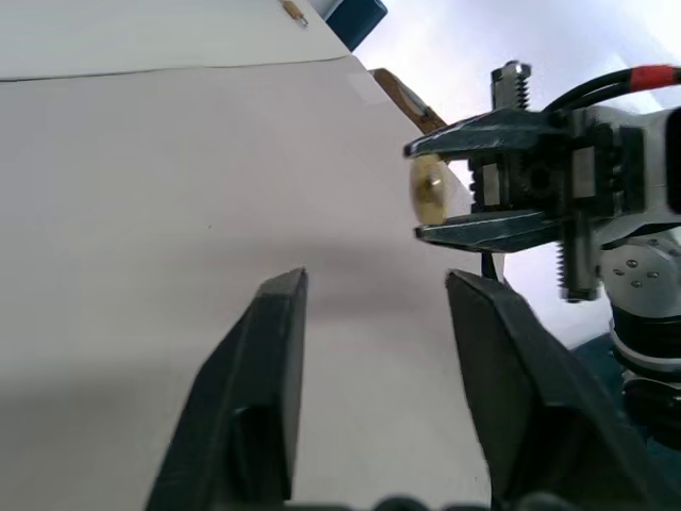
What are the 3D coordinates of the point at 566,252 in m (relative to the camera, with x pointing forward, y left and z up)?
(0.171, -0.092, 0.002)

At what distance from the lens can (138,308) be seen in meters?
0.195

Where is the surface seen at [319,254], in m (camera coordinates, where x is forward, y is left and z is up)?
(0.318, 0.017, 0.002)

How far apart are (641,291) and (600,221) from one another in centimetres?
13.2

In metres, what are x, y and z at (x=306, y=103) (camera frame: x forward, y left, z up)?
(0.453, 0.038, 0.166)

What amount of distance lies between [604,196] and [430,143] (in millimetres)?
77

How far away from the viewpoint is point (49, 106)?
221mm

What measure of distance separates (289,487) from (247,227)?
0.728 ft

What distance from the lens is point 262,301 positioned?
79 millimetres

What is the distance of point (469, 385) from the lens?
0.282 ft

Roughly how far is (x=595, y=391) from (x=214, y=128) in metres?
0.307

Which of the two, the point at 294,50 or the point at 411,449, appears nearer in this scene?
the point at 411,449

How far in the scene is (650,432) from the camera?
1.095 ft

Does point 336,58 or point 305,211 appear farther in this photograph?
point 336,58

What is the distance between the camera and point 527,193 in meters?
0.182

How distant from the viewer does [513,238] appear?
0.535 feet

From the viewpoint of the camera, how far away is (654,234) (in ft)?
0.795

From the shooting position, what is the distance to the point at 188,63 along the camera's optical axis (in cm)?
33.6

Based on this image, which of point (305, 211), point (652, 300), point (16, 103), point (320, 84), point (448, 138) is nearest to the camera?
point (448, 138)

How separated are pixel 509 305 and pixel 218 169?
25.3cm

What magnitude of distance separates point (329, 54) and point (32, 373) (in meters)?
0.558

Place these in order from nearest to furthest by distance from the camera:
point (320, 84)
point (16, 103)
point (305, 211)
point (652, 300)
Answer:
1. point (16, 103)
2. point (652, 300)
3. point (305, 211)
4. point (320, 84)

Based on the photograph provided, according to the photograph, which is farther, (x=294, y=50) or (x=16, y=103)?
(x=294, y=50)
